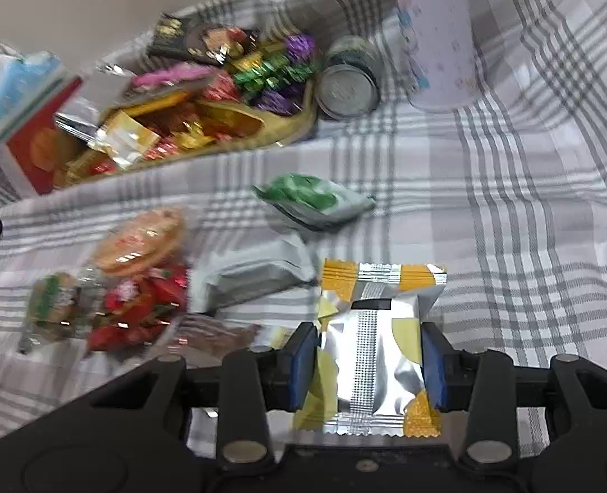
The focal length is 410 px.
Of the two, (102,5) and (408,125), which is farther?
(102,5)

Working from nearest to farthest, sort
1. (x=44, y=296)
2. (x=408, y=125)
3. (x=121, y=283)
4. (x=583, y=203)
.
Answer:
(x=583, y=203)
(x=121, y=283)
(x=44, y=296)
(x=408, y=125)

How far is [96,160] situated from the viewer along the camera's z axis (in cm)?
39.5

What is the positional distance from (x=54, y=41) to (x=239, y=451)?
2.105 ft

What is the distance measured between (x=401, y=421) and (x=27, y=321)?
0.958ft

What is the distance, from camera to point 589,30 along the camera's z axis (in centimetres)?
22.1

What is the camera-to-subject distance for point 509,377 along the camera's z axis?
0.075 metres

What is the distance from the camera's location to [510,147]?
28.1 cm

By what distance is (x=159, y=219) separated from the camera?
0.971 feet

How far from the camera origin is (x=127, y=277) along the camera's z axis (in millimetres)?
248

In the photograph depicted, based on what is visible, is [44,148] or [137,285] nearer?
[137,285]

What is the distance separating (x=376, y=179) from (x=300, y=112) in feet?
0.359

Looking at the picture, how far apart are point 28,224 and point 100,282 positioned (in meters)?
0.187

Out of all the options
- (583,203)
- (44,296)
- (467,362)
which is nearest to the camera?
(467,362)

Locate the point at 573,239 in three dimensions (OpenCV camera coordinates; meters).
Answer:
(0.154, -0.003, 0.206)

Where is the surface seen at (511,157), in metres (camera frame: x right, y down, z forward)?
(0.151, -0.065, 0.274)

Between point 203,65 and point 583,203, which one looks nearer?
point 583,203

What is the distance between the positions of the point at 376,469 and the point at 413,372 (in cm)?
7.3

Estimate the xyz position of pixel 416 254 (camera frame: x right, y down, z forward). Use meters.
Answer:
(0.065, 0.005, 0.236)

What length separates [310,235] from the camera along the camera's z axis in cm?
27.3

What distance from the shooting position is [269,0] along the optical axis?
0.424m

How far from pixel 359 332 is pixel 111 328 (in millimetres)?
166

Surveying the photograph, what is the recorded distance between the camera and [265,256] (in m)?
0.242
